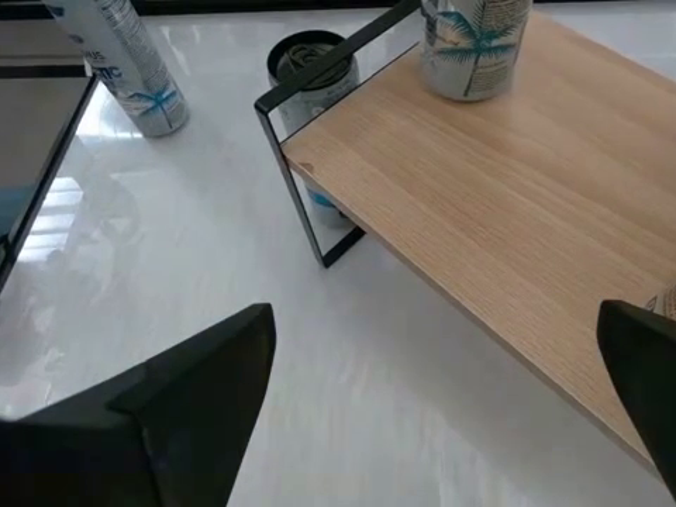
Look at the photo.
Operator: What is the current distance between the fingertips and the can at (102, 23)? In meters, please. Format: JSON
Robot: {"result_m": 0.398}
